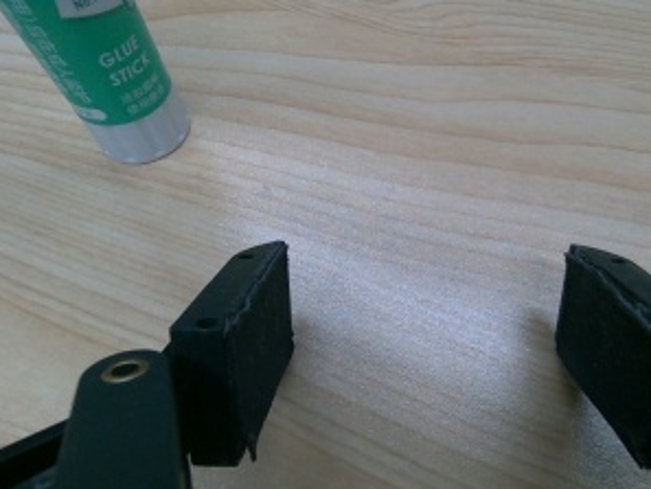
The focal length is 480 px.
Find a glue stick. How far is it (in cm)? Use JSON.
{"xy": [86, 38], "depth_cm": 10.1}
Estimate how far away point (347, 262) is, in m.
0.12
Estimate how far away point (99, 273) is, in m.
0.11
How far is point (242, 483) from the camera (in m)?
0.09
